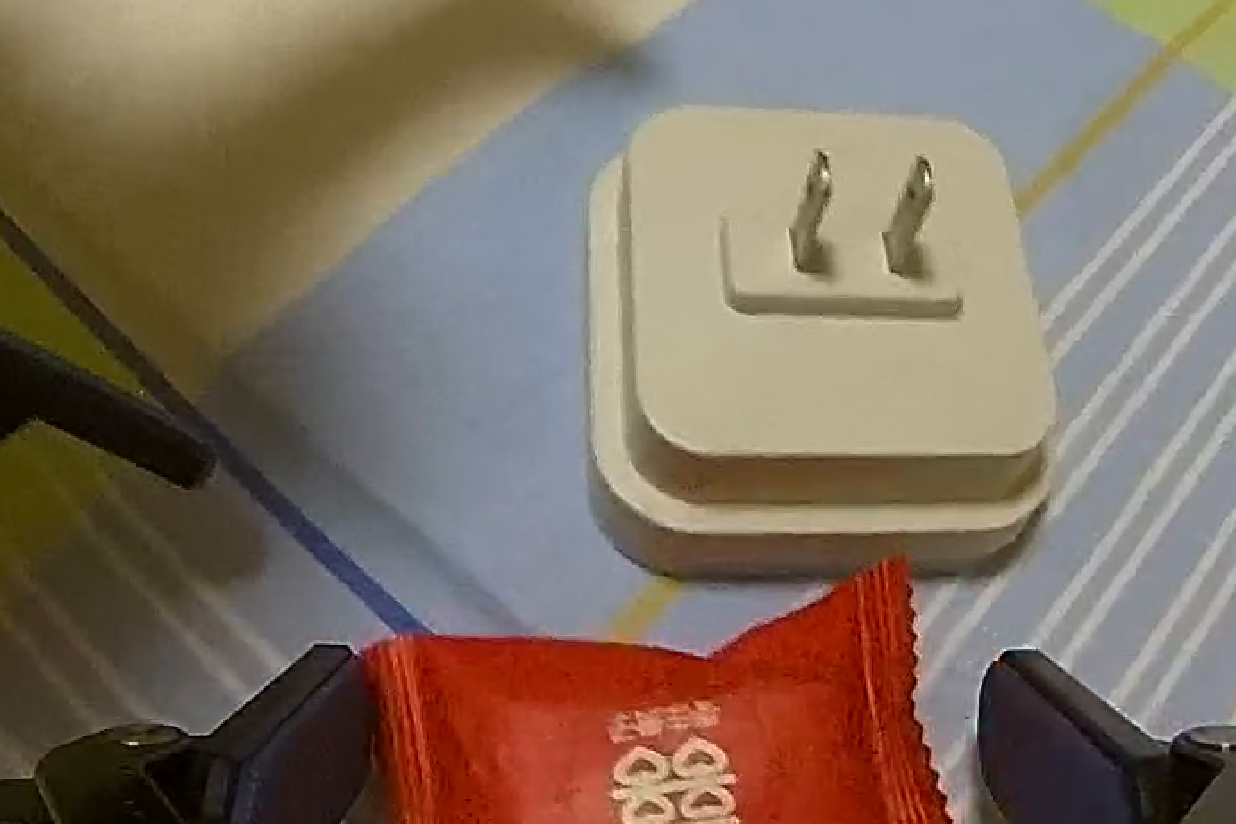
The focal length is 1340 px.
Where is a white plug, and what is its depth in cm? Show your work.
Pixel: (822, 379)
Edges: (588, 343), (1041, 335)
Size in the image = sqrt((1041 - 588)**2 + (343 - 335)**2) = 453 px
Real size ~ 5.9 cm
Depth = focal length * real size / size in the image = 1340 * 5.9 / 453 = 17.5 cm
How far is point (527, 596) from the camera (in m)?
0.174
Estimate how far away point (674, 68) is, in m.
0.225
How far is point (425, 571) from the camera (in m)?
0.174
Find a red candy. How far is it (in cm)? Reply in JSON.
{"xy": [574, 790], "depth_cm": 14.5}
